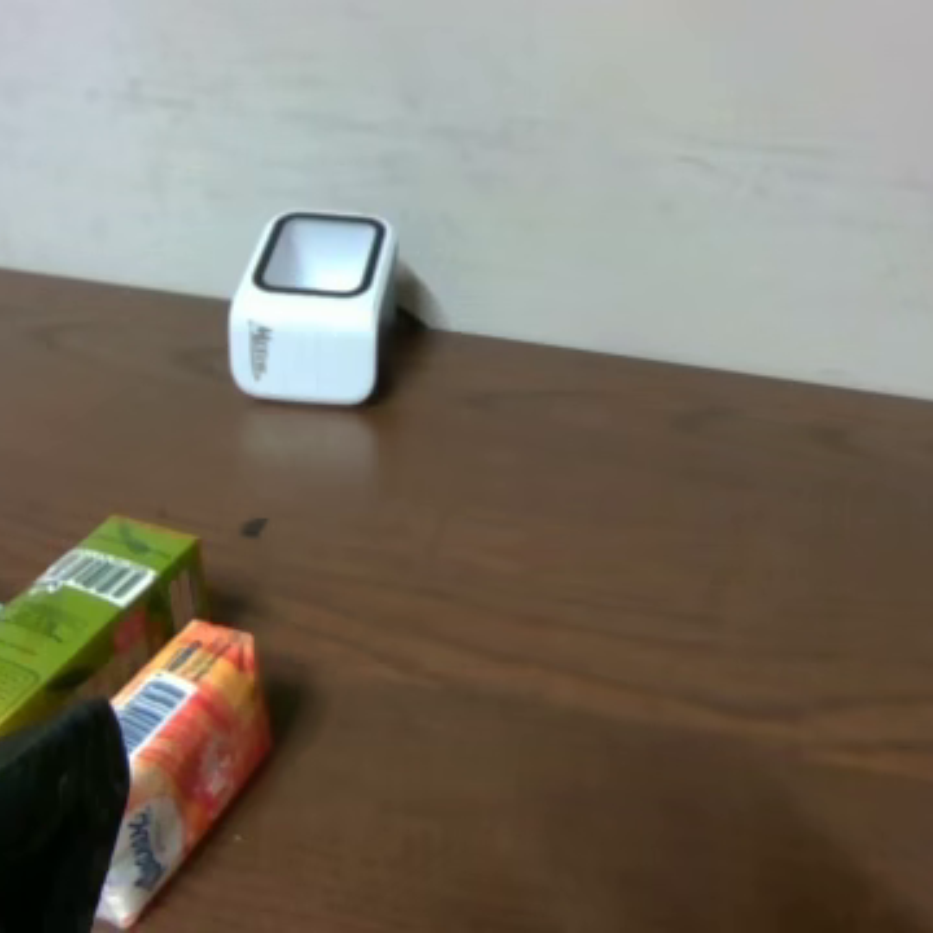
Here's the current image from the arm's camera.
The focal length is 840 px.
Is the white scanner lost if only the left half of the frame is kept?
no
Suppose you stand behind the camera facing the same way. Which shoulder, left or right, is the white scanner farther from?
right
